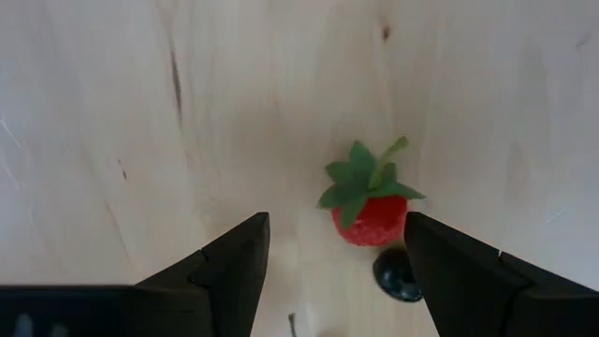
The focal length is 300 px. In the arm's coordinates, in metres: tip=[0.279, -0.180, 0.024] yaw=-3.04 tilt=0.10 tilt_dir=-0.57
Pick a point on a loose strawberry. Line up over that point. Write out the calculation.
Loose strawberry: pixel (372, 211)
Going straight down, the gripper lands at: (330, 199)
Error right in the picture ≈ 0.017 m
Error up in the picture ≈ -0.001 m
Picture right, in the arm's axes = (cos(yaw), sin(yaw)) = (cos(-3.04), sin(-3.04)) = (-0.995, -0.101)
Picture up, in the arm's axes = (-sin(yaw), cos(yaw)) = (0.101, -0.995)
Move = error right × picture right + error up × picture up = 0.017 × (-0.995, -0.101) + (-0.001) × (0.101, -0.995) = (-0.017, -0.001) m
Goal = tip + move = (0.279, -0.180) + (-0.017, -0.001) = (0.262, -0.181) m
Distance to move = √((-0.017)² + (-0.001)²) = 0.017 m
Lined up before moving (within 0.02 m)? 0.017 < 0.02, so yes
